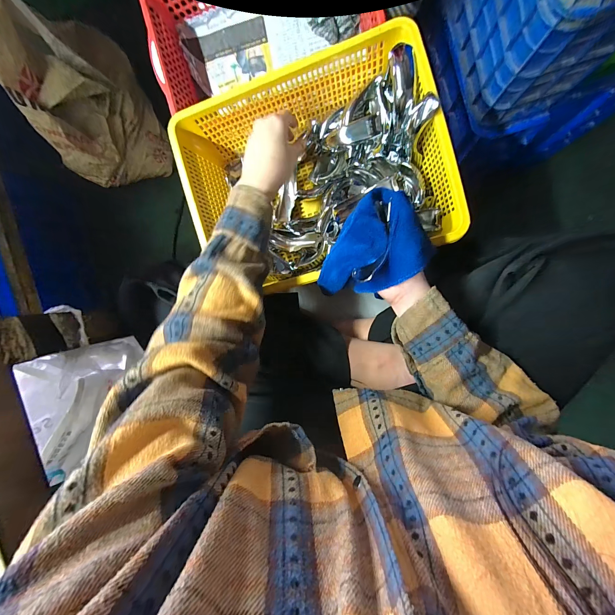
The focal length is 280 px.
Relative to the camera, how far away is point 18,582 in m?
0.14

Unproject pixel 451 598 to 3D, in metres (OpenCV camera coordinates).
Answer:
(0.089, 0.179, 0.166)

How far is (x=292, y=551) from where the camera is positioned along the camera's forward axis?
18.5 cm

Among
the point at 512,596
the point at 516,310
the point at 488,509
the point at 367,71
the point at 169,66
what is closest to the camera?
the point at 512,596

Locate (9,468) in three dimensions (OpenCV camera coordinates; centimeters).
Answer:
(-30.0, 16.3, 28.3)

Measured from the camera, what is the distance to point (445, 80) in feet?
2.27

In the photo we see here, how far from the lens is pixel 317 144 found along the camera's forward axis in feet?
1.63

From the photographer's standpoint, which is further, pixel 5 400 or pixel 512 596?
pixel 5 400

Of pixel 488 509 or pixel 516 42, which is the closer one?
pixel 488 509

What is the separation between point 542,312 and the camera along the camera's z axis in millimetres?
367

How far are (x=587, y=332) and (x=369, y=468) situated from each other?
13.78 inches

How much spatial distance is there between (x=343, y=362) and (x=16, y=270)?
1.05 meters

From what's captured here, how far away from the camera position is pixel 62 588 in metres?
0.14

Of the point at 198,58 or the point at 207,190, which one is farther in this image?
the point at 198,58

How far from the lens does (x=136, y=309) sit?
44.4cm

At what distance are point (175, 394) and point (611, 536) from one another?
0.31 meters

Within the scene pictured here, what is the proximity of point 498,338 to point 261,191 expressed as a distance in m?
0.37

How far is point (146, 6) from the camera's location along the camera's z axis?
0.48 meters

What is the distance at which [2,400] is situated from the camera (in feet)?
0.94

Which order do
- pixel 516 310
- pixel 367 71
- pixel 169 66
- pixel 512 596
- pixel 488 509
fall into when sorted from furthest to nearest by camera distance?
pixel 169 66
pixel 367 71
pixel 516 310
pixel 488 509
pixel 512 596

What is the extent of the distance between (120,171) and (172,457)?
1.19 m

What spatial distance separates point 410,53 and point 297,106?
18.1 centimetres

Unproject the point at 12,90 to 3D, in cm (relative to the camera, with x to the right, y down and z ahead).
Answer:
(-80.6, -59.1, 78.0)
